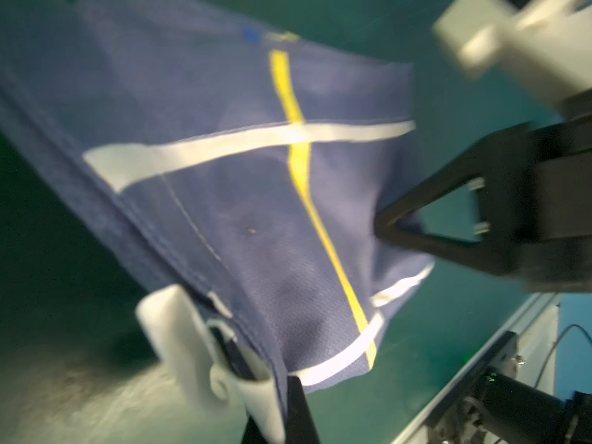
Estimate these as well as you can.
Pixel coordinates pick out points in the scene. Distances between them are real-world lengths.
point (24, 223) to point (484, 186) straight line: 7.5 in
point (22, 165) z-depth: 3.3 in
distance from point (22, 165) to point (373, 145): 6.4 in
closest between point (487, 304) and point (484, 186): Point (484, 186)
